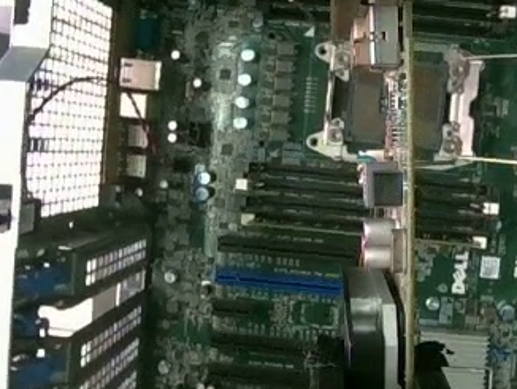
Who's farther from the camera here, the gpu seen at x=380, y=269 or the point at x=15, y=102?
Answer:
the point at x=15, y=102
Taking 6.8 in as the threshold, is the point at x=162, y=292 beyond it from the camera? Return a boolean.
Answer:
true
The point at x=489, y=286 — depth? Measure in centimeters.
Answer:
about 37.2 cm
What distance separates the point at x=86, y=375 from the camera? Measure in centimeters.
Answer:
about 32.5 cm
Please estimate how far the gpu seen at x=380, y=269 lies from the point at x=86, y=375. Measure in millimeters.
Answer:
about 216 mm
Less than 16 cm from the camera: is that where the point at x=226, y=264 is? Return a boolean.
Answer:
false
